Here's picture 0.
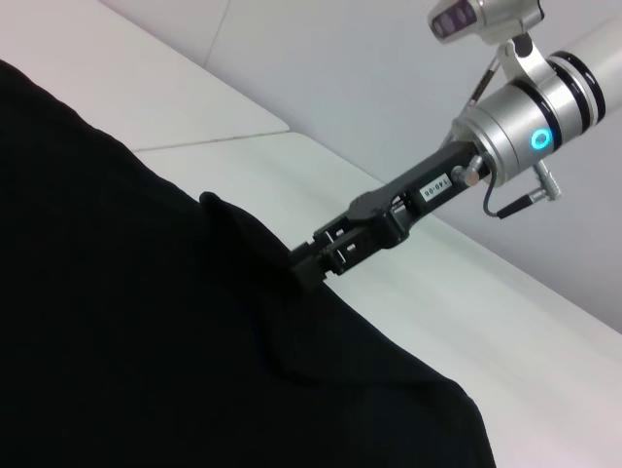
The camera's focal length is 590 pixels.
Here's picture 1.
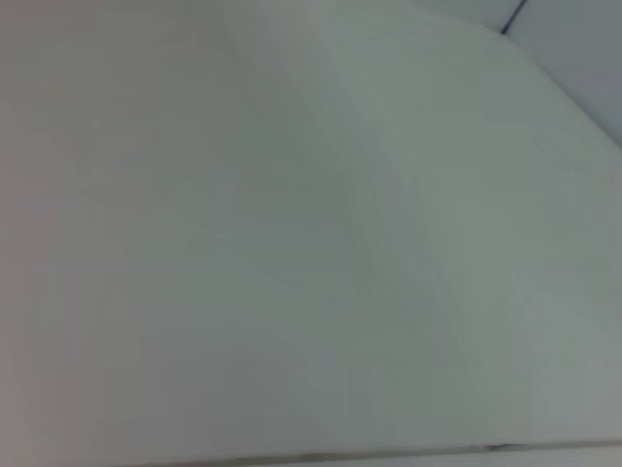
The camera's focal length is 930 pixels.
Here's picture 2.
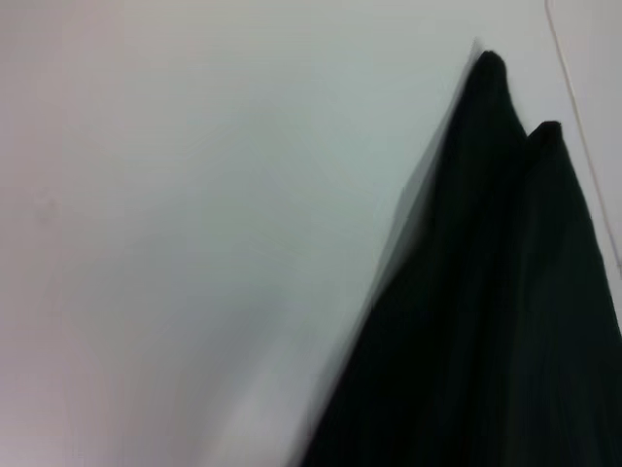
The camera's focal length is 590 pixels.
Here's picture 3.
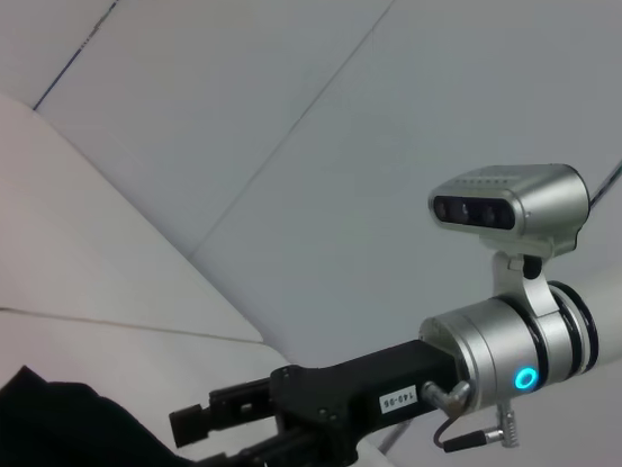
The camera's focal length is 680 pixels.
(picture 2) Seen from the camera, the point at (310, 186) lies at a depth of 18.3 centimeters.
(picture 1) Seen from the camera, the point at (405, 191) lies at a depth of 60.3 centimeters.
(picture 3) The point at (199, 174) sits 102.7 centimeters from the camera.
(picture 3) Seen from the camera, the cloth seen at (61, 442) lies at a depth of 37.6 centimeters.
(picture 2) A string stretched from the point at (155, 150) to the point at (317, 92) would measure 6.4 centimeters.
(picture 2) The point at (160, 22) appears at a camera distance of 13.9 centimeters.
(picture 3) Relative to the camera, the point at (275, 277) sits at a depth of 95.8 centimeters.
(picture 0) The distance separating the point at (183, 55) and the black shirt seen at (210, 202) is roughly 54.9 centimeters.
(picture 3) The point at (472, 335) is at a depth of 41.4 centimeters.
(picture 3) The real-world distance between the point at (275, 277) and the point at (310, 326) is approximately 8.6 centimeters.
